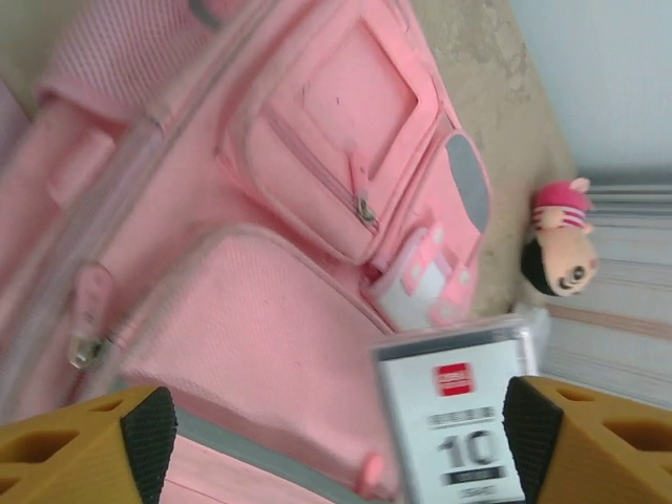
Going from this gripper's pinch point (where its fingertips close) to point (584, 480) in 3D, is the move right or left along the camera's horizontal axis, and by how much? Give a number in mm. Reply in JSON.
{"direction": "right", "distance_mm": 39}

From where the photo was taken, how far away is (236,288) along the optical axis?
185 mm

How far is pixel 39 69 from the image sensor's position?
198 millimetres

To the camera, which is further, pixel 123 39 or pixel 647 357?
pixel 647 357

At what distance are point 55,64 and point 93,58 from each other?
0.054 ft

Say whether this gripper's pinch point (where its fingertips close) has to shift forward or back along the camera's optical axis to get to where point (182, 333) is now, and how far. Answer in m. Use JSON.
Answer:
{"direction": "forward", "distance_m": 0.077}

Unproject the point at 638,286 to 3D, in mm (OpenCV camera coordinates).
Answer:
(555, 62, 737)

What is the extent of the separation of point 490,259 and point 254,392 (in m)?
0.460

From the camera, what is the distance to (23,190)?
0.583ft

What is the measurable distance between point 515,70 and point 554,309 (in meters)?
0.473

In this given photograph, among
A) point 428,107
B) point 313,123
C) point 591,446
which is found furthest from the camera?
point 428,107

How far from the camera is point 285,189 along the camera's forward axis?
204mm

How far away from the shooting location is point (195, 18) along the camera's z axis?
204 mm

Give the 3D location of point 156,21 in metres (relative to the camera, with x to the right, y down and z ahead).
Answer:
(-0.084, -0.110, 0.194)

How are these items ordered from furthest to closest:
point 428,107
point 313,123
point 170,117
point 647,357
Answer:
point 647,357
point 428,107
point 313,123
point 170,117

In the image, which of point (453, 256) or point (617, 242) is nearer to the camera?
point (453, 256)

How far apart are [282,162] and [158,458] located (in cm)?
14.5

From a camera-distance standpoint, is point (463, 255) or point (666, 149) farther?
point (666, 149)

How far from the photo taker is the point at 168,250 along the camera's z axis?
176mm

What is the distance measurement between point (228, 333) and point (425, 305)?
16.7 centimetres

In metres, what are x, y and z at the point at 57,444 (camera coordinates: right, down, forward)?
(-0.049, 0.034, 0.072)

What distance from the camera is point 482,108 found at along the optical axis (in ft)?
1.695

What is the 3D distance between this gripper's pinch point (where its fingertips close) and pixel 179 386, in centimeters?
10.5

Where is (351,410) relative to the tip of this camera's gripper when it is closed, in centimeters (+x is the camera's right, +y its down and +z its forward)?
(1.0, 6.2, 15.7)

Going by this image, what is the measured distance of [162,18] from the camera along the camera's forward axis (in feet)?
0.640

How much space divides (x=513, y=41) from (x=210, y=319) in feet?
1.902

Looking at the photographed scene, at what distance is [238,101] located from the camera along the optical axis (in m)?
0.193
